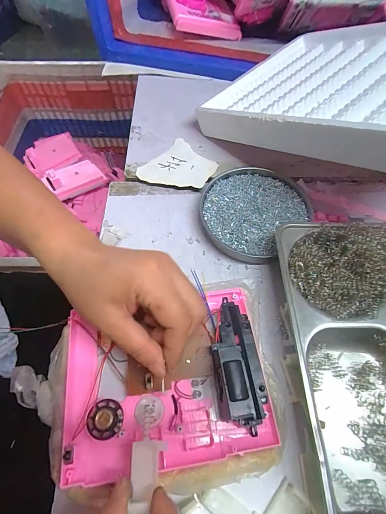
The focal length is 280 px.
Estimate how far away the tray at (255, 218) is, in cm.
35.8
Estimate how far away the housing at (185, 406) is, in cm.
22.9
